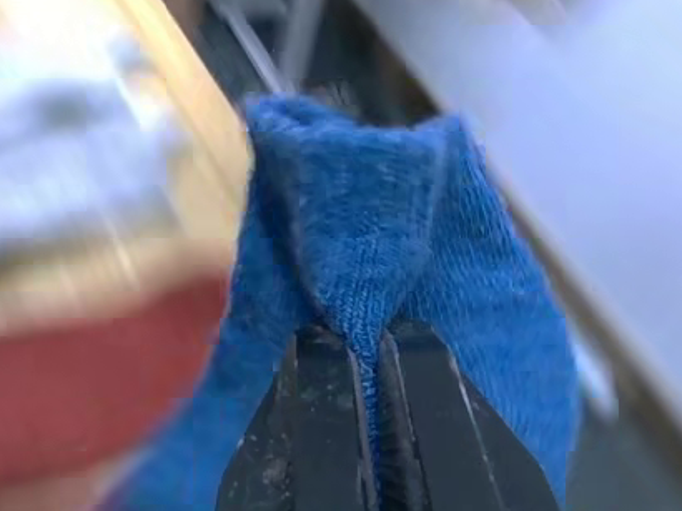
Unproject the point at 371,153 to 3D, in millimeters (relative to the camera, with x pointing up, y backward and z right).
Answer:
(17, -107, 5)

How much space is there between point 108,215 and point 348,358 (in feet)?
0.864

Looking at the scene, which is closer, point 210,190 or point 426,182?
point 426,182

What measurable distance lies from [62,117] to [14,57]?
5.4cm

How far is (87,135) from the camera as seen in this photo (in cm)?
33.5

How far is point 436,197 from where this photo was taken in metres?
0.114

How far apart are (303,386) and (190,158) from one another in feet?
0.974

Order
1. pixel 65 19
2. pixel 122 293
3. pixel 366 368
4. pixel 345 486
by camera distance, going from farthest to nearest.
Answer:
1. pixel 65 19
2. pixel 122 293
3. pixel 366 368
4. pixel 345 486

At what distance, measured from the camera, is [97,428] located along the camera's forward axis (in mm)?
253

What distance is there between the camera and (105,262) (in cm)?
30.2

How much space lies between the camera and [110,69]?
36.7 cm

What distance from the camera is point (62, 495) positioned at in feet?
0.777

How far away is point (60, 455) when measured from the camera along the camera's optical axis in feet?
0.798

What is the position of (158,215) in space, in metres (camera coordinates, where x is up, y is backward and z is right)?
(0.020, -0.326, -0.093)

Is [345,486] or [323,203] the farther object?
[323,203]

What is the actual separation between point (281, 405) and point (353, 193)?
0.134 feet

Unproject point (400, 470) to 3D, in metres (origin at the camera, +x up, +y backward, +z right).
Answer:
(-0.023, -0.069, 0.006)

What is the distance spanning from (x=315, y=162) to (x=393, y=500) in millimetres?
55

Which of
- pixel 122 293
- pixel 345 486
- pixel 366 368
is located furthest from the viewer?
pixel 122 293

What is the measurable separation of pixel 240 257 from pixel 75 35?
0.326 metres

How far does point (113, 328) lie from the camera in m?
0.282

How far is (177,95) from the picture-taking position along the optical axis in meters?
0.383

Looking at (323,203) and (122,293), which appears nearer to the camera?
(323,203)
